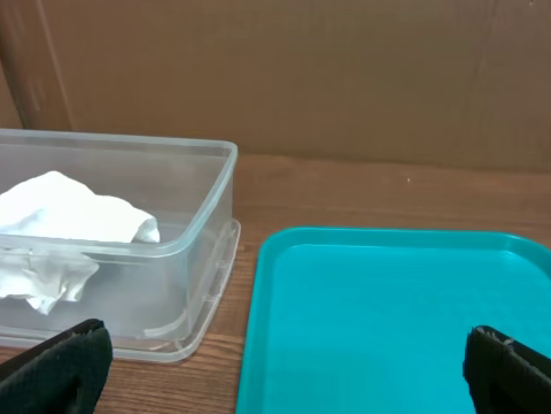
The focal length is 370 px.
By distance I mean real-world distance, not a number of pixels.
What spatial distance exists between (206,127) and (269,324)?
15.65 inches

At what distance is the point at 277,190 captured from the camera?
20.27 inches

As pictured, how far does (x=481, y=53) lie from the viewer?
0.500 metres

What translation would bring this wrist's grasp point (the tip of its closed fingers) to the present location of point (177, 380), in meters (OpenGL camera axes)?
(-0.072, -0.089, -0.172)

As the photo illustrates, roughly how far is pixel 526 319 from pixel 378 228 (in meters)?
0.157

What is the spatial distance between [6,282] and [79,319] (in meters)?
0.058

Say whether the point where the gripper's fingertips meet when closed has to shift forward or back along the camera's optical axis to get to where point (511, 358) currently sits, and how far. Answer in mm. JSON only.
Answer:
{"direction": "back", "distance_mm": 20}

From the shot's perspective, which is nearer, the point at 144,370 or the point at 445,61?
the point at 144,370

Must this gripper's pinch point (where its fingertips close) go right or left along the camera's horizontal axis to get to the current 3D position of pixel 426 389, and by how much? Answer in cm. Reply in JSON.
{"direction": "right", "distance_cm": 10.3}

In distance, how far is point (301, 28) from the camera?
0.517 m

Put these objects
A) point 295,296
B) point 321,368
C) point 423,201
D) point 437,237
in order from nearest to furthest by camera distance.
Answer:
point 321,368 < point 295,296 < point 437,237 < point 423,201

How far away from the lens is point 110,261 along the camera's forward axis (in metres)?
0.237

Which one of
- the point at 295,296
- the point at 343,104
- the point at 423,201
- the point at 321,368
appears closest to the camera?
the point at 321,368

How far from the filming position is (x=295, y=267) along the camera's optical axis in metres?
0.370

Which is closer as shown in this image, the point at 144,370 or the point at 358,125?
the point at 144,370

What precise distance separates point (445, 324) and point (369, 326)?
2.57 inches

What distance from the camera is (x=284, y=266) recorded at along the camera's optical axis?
37.2 centimetres

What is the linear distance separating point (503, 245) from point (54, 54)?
2.236 feet

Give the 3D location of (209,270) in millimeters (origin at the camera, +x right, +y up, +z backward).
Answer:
(-56, -54, -321)

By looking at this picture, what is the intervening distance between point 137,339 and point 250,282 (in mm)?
110

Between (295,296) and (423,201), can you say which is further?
(423,201)

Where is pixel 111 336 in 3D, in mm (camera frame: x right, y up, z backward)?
(-129, -102, -297)

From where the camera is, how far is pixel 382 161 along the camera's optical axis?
1.963ft

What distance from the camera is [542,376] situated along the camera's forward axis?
0.066 metres

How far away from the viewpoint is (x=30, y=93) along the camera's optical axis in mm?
629

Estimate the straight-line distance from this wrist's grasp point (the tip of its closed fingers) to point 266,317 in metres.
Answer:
0.223

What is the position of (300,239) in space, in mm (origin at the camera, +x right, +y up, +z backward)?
(27, -35, -400)
